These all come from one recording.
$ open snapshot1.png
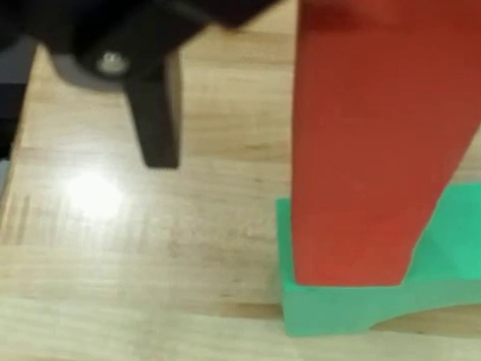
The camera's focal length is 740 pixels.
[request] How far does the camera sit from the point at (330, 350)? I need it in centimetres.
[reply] About 28.2 cm
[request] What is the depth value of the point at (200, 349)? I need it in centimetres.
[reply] About 28.4 cm
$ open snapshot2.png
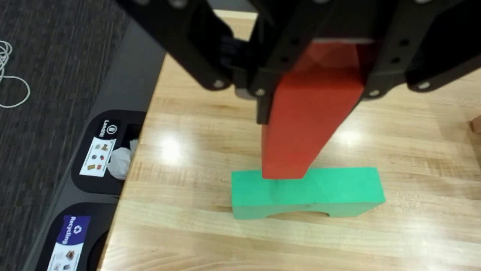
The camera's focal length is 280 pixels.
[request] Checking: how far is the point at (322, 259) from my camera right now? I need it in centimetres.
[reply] About 26.9 cm
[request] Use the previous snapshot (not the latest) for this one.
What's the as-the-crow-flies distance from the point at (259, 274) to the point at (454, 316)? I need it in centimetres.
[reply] About 7.7 cm
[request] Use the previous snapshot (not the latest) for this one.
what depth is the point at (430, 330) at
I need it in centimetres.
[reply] About 28.4 cm
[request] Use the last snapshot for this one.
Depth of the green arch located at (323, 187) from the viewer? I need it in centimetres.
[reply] About 24.2 cm
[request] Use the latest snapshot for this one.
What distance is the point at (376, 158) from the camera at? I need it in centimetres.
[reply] About 31.8 cm
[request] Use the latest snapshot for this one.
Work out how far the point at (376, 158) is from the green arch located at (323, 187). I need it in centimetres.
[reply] About 11.4 cm
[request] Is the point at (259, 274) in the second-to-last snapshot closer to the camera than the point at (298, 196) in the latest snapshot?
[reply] Nope
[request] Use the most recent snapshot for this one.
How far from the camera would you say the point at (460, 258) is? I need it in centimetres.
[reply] About 27.0 cm
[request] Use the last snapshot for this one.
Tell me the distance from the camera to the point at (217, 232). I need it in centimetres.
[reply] About 27.8 cm
